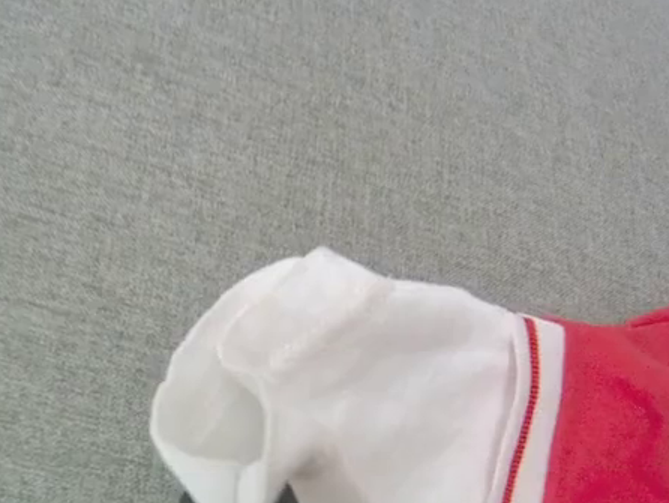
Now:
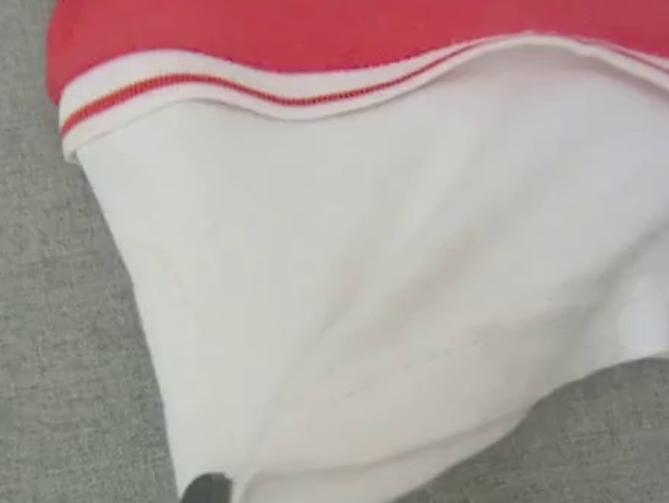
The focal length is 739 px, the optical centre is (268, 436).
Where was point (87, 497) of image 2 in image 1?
out of view
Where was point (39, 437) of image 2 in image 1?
out of view
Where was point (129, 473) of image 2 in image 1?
out of view
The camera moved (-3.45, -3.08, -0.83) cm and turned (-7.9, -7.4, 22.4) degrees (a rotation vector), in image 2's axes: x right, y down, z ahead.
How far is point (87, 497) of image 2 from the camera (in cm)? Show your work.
Match in image 1: out of view, so can't triangulate
Estimated depth ≈ 16.3 cm
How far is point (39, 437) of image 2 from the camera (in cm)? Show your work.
Match in image 1: out of view, so can't triangulate
Estimated depth ≈ 16.5 cm
